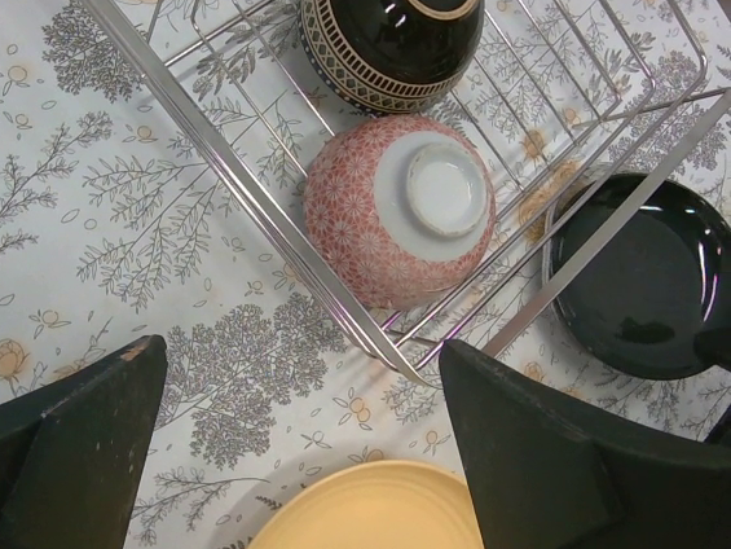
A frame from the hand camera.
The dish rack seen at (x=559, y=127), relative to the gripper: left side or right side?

right

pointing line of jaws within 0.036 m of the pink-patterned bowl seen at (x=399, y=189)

No

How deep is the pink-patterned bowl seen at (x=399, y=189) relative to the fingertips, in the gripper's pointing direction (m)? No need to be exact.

0.12

